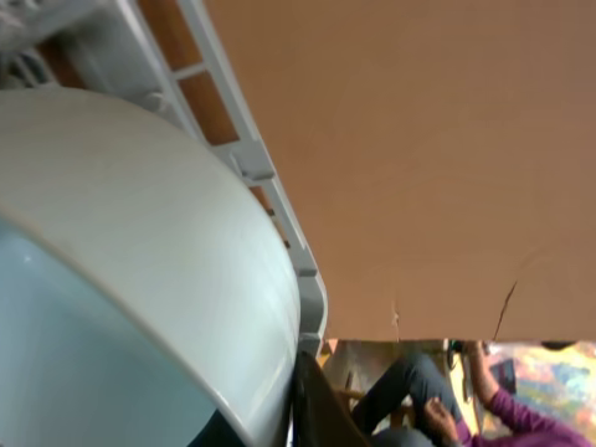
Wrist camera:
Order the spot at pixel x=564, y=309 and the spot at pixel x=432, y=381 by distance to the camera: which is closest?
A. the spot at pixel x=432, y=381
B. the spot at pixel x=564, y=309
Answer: B. the spot at pixel x=564, y=309
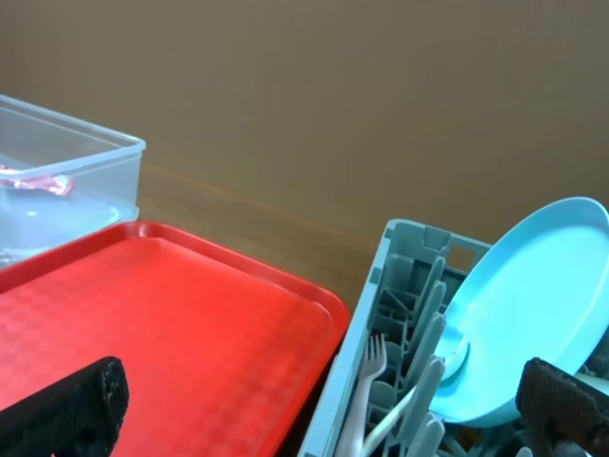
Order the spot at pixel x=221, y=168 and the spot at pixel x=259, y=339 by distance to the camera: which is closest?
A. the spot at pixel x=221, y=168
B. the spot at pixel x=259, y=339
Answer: B. the spot at pixel x=259, y=339
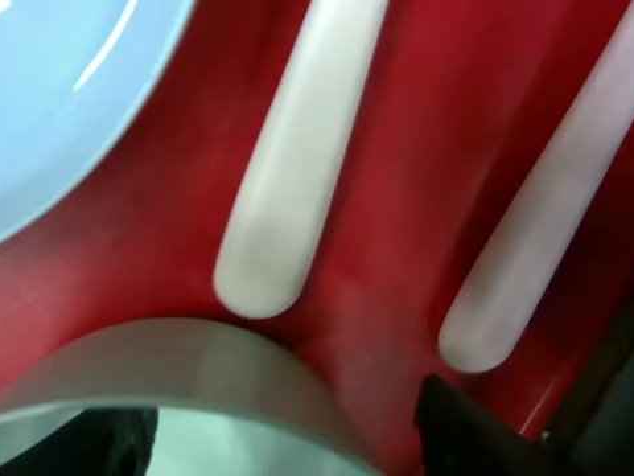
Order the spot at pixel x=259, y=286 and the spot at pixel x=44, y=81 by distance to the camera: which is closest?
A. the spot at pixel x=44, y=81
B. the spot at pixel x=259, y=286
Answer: A. the spot at pixel x=44, y=81
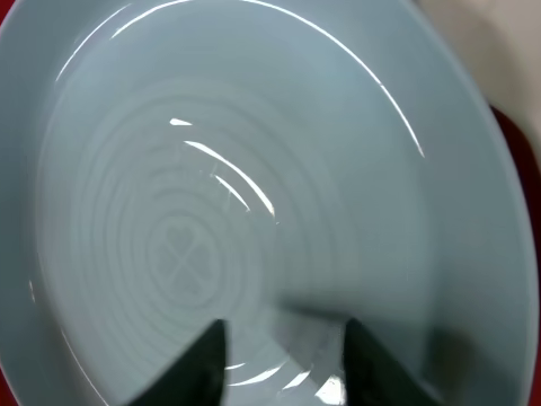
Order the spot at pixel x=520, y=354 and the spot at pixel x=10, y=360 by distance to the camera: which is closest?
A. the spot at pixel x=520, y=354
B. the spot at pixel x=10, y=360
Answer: A. the spot at pixel x=520, y=354
